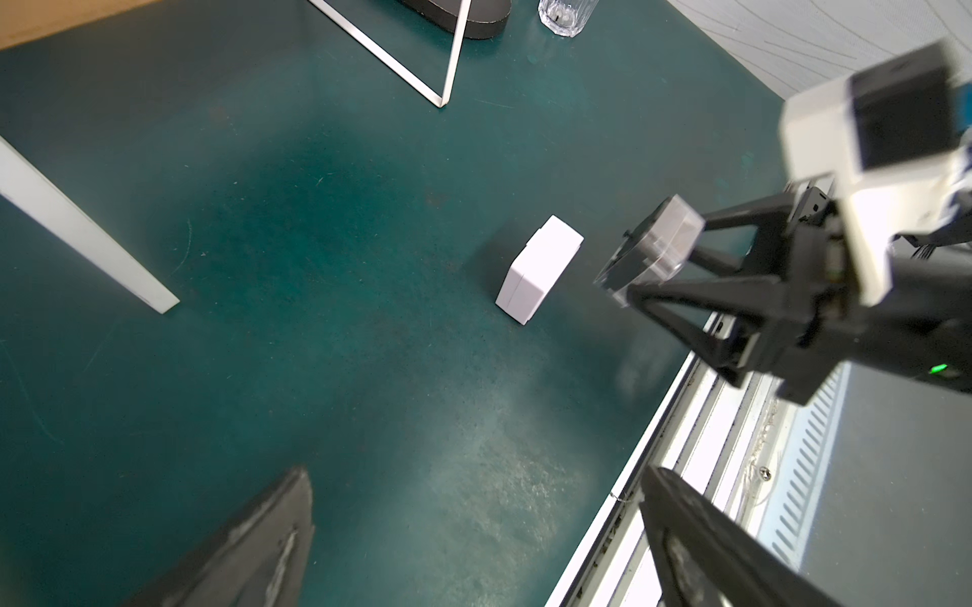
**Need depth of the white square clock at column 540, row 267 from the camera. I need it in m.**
Around 0.233 metres.

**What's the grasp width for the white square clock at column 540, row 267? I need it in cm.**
Around 3.1 centimetres.

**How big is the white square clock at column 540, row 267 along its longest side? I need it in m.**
Around 0.079 metres.

